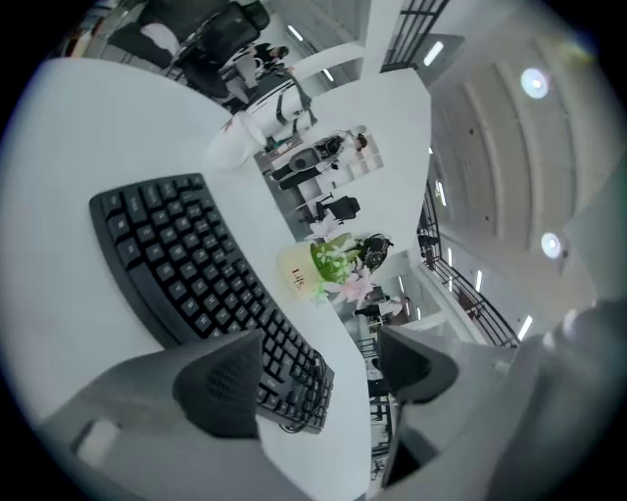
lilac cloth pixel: Not in the image.
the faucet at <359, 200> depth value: Not in this picture.
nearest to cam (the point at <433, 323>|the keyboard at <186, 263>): The keyboard at <186, 263>.
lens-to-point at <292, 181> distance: 214.7 centimetres.
